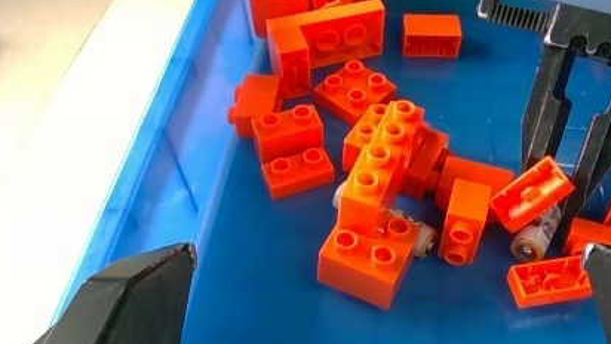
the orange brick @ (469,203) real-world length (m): 0.034
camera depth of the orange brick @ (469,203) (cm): 22.0
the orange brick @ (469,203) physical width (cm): 1.4
